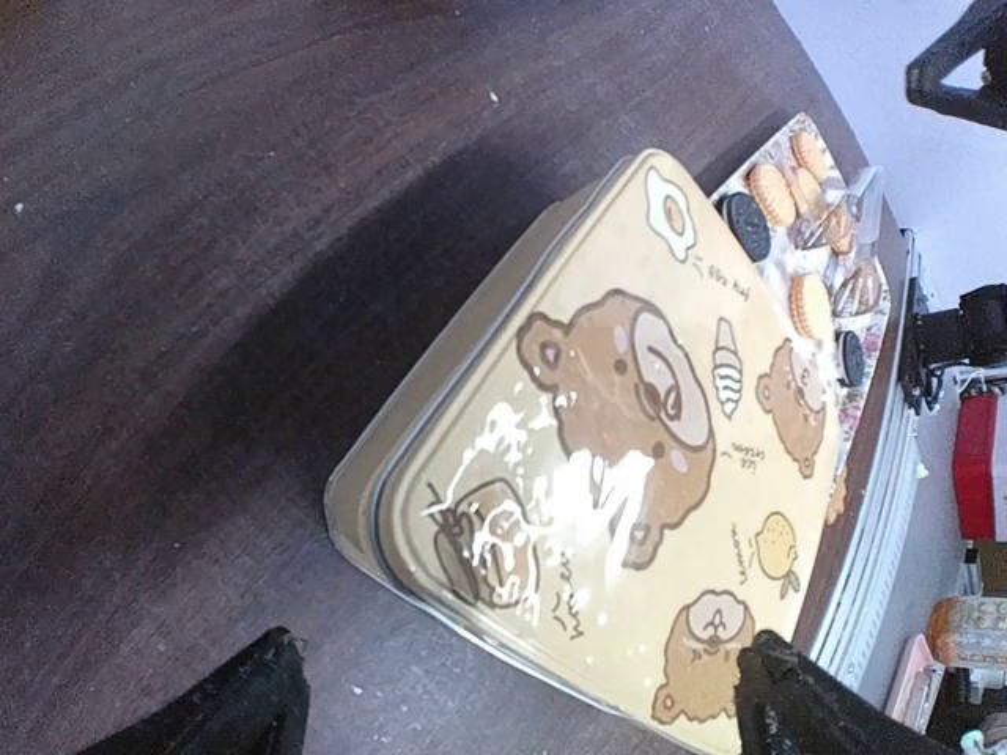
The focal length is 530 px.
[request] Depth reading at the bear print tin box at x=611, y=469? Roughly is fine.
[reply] The depth is 146 mm.
